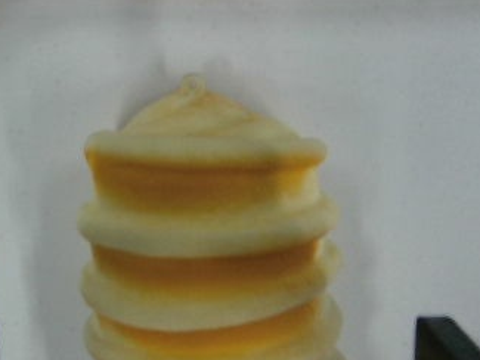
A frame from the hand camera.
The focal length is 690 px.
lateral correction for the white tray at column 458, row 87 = Right by 0.07 m
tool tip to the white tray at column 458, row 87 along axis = 0.03 m
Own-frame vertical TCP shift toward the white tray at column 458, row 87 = Up
